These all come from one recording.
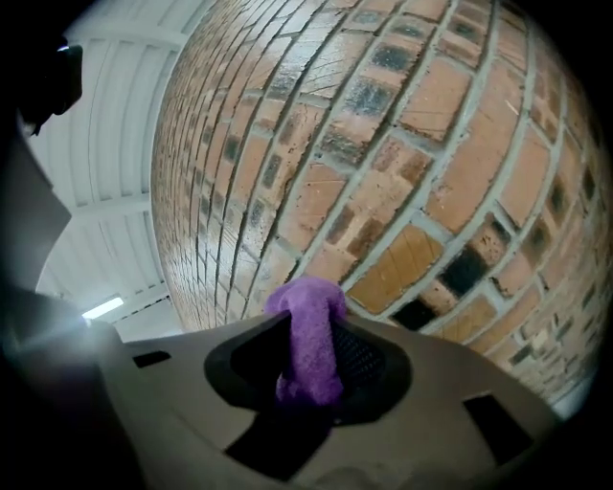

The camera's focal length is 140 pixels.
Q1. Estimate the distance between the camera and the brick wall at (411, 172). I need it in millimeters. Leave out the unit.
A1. 108

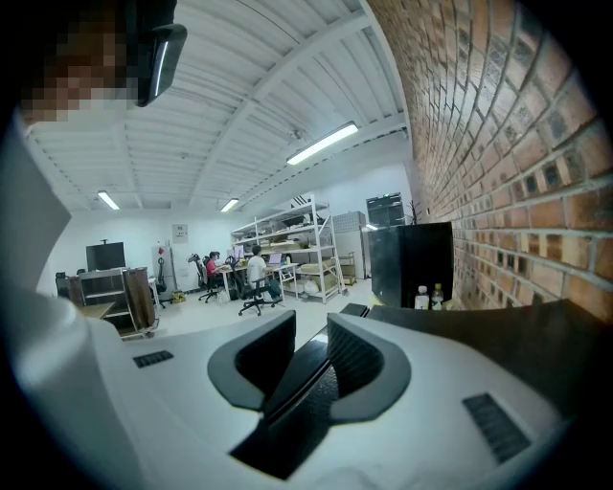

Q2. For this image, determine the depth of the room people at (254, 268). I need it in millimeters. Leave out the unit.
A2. 2566

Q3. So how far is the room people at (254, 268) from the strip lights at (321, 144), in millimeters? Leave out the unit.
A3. 2342

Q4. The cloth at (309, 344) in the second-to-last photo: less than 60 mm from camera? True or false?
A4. false

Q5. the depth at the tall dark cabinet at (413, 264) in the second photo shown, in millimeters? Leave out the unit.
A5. 621

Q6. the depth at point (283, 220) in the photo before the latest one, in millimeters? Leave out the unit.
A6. 193

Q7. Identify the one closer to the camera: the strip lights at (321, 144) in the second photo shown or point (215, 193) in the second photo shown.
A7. strip lights at (321, 144) in the second photo shown

